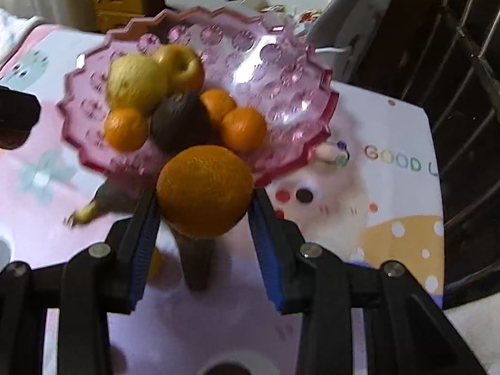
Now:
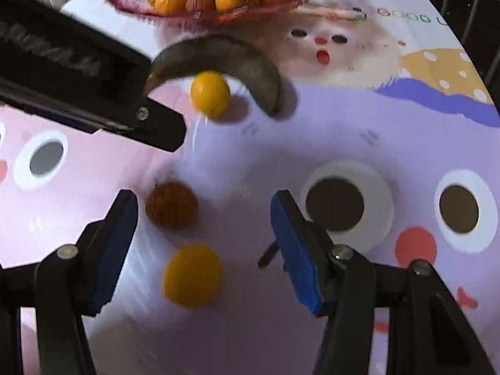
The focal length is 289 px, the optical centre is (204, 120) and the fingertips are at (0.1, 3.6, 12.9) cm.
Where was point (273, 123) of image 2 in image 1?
[194, 300]
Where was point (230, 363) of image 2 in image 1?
out of view
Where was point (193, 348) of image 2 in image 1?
out of view
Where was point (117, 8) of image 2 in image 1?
[63, 134]
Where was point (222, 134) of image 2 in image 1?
[149, 298]
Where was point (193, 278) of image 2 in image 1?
out of view
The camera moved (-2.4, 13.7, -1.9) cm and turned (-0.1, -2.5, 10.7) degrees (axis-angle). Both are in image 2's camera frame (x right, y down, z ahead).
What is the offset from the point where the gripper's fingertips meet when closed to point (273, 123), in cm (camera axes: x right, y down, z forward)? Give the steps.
Match in image 1: (194, 300)
Lens distortion: too large to triangulate
Depth by eye ≈ 21.8 cm
Right of the camera = (x − centre x) × depth ÷ focal length = (273 − 204) × 21.8 ÷ 289 = 5.2 cm
Down from the camera = (y − centre y) × depth ÷ focal length = (123 − 120) × 21.8 ÷ 289 = 0.2 cm
Offset = (right, down, depth) − fingertips = (5.2, 0.2, 21.8) − (0.1, 3.6, 12.9) = (5.1, -3.4, 8.9) cm
Would closing now pinch that exact spot? no
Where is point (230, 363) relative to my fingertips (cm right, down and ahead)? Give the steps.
Match in image 1: out of view, so can't triangulate
Depth by eye ≈ 11.5 cm
Right of the camera ≈ 1.4 cm
Down from the camera ≈ 13.2 cm
Offset = (right, down, depth) − fingertips = (1.4, 13.2, 11.5) − (0.1, 3.6, 12.9) = (1.3, 9.6, -1.4) cm
Would closing now pinch that exact spot? no
